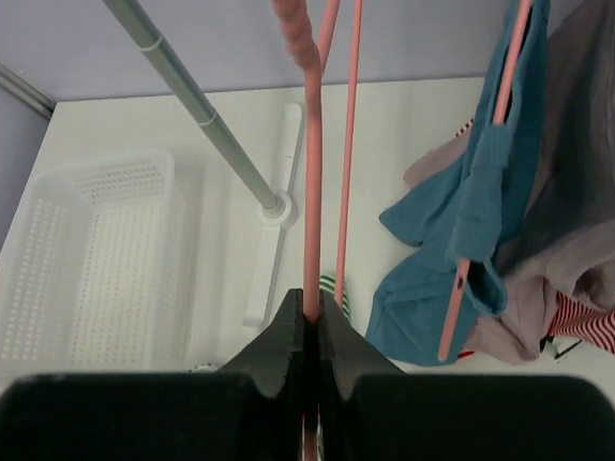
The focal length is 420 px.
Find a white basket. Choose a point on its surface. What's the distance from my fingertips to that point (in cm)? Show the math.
Where the fingertips would meet: pixel (311, 299), depth ≈ 14.9 cm
White basket: pixel (93, 299), depth ≈ 67.5 cm
Ahead = object depth − fingertip depth = 67.5 − 14.9 = 52.6 cm
Right of the fingertips ≈ -35.8 cm
Down from the fingertips ≈ 6.9 cm
Straight-line distance = √(ahead² + right² + down²) = √(52.6² + (-35.8)² + 6.9²) = 64.0 cm
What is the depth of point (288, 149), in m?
0.66
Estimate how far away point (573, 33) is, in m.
0.38
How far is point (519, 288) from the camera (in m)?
0.46
